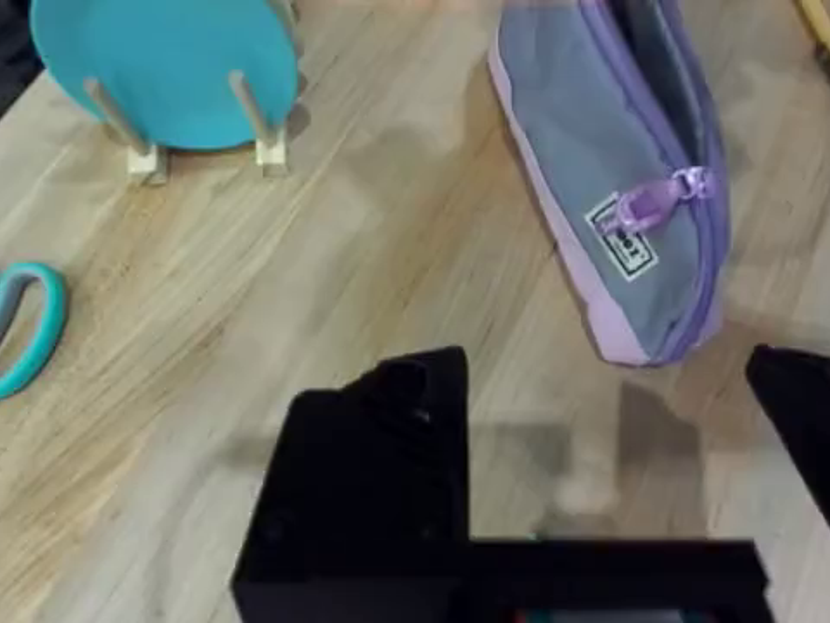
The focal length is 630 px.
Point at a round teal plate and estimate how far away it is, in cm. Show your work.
Pixel: (161, 49)
Opposite edges: (51, 74), (296, 74)
Size in the image = 296 − 51 = 245 px
Real size ≈ 11.3 cm
Depth = focal length × real size ÷ size in the image = 630 × 11.3 ÷ 245 = 29.1 cm
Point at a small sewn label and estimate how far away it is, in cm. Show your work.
Pixel: (626, 244)
Opposite edges: (598, 204), (643, 272)
Size in the image = √((643 − 598)² + (272 − 204)²) = 82 px
Real size ≈ 3.8 cm
Depth = focal length × real size ÷ size in the image = 630 × 3.8 ÷ 82 = 29.2 cm
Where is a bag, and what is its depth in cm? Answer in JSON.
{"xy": [595, 68], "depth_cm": 27.8}
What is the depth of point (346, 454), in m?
0.12
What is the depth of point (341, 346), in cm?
33.3
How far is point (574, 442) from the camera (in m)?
0.33
